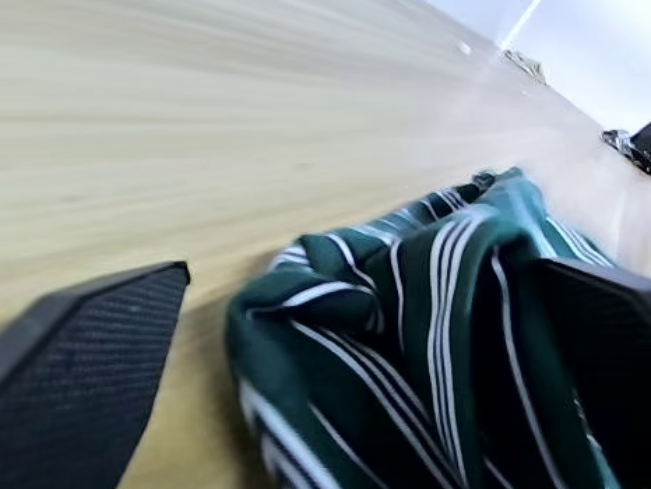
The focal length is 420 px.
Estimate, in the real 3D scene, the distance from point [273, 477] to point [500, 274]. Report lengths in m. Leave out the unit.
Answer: 0.063
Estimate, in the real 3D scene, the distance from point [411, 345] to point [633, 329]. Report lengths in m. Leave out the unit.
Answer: 0.043
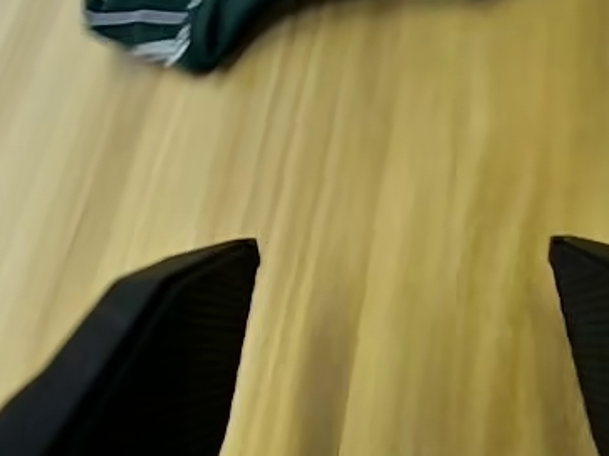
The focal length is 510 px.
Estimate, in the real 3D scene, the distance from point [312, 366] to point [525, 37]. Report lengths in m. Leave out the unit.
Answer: 0.122
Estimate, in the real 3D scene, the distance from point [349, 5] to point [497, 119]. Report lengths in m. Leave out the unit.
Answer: 0.083
